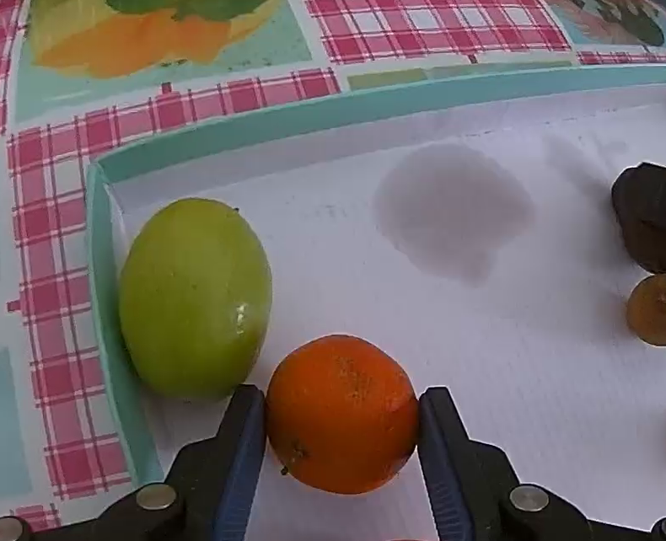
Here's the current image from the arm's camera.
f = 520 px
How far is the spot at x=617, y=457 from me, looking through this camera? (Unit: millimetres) It's about 150 millimetres away.
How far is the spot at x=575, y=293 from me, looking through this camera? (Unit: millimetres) It's about 169 millimetres away.
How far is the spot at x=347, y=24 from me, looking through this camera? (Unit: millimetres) It's about 193 millimetres away.
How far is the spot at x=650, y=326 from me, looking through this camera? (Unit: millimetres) It's about 156 millimetres away.
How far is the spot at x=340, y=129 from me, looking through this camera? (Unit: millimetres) It's about 159 millimetres away.
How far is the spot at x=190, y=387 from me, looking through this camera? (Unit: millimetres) It's about 117 millimetres away.
